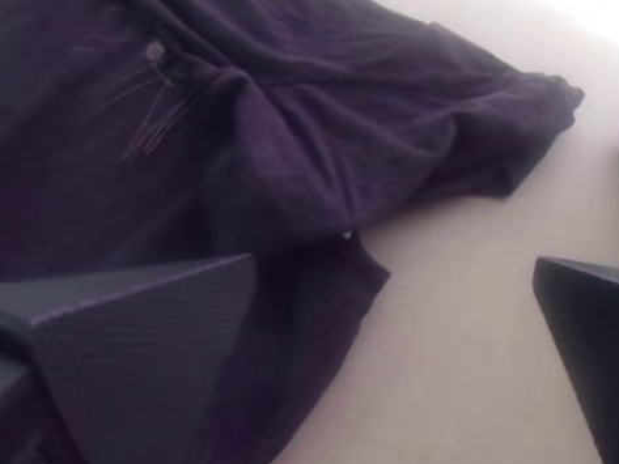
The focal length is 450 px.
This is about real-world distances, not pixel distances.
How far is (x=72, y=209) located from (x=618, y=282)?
25.2 cm

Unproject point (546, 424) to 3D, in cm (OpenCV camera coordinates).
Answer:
(10.9, 10.1, 18.6)

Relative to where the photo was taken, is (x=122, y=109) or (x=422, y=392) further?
(x=122, y=109)

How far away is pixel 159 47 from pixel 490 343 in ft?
0.934

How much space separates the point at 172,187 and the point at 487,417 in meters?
0.200

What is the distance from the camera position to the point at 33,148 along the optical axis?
249mm

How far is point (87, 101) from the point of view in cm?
26.8

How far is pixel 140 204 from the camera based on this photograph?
236 mm

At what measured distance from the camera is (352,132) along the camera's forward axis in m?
0.225

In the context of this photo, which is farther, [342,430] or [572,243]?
[572,243]

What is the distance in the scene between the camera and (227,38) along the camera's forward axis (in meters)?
0.281

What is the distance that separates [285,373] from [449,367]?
0.076 m

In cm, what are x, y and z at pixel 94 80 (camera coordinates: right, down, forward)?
(-15.5, -9.7, 27.7)

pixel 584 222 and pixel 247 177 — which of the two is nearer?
pixel 247 177

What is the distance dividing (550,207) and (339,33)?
0.188 m

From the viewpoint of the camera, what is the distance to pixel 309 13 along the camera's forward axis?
0.310 meters

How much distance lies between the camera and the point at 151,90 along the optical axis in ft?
0.903

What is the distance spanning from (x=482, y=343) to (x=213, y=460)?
0.452 feet

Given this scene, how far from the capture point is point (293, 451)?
0.597ft

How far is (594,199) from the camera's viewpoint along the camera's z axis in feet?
0.826

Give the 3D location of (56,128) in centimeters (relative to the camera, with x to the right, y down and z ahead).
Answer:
(-16.9, -5.8, 25.6)
